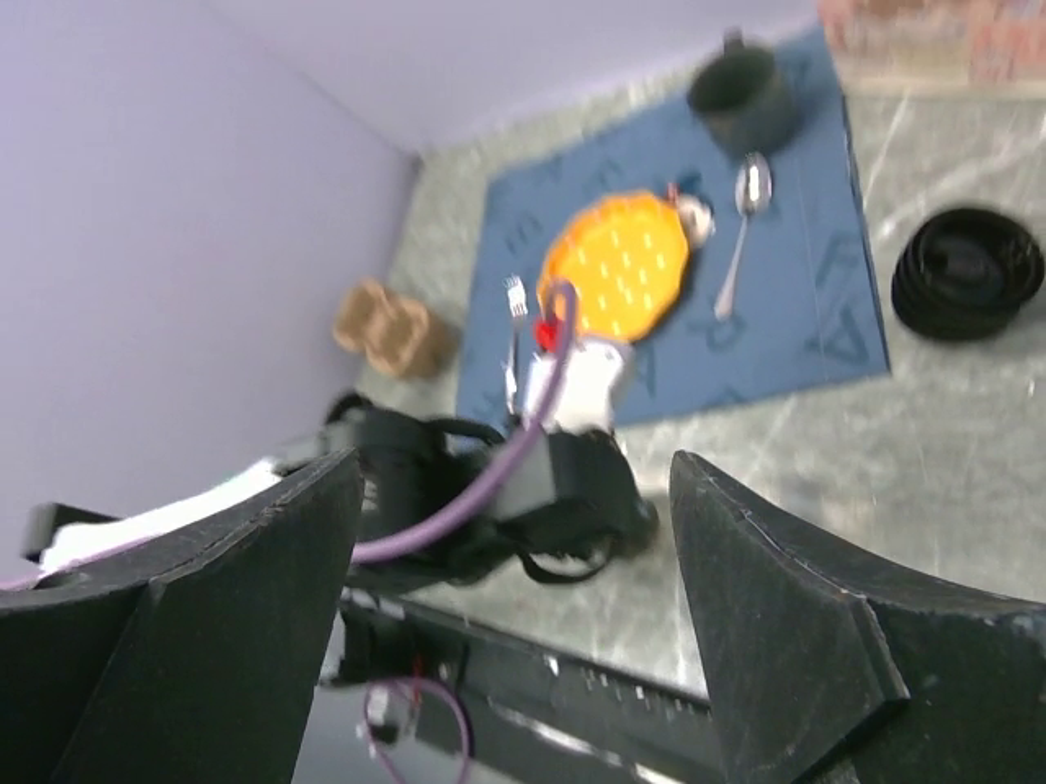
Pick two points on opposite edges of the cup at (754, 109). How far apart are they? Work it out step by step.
Actual size ≈ 11.2 cm
Edge pixels: (711, 61), (783, 141)
Size in pixels = √((783 - 711)² + (141 - 61)²) = 108 px
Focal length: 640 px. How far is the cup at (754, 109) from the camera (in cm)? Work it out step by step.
Depth = focal length × actual size / size in pixels = 640 × 11.2 / 108 = 66.4 cm
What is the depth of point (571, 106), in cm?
91.1
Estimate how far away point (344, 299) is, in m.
1.044
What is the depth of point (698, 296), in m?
0.673
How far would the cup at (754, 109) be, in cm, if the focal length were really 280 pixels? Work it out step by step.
Depth = focal length × actual size / size in pixels = 280 × 11.2 / 108 = 29.0 cm
